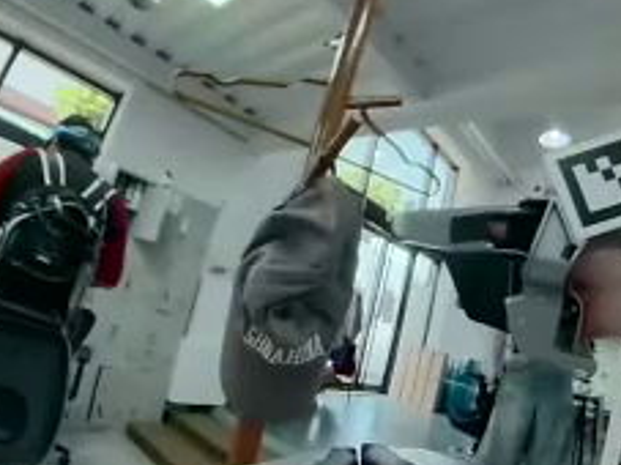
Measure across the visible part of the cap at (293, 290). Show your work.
Physical size ≈ 29.9 cm
Edges: (271, 421), (312, 181)
Size in the image = √((312 − 271)² + (421 − 181)²) = 243 px
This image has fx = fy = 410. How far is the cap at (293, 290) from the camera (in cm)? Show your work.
Depth = focal length × physical size ÷ size in the image = 410 × 29.9 ÷ 243 = 50.4 cm
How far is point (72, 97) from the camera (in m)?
3.143
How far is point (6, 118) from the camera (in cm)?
275.7
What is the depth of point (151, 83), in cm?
330.1
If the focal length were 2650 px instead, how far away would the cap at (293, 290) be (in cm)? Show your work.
Depth = focal length × physical size ÷ size in the image = 2650 × 29.9 ÷ 243 = 326.1 cm
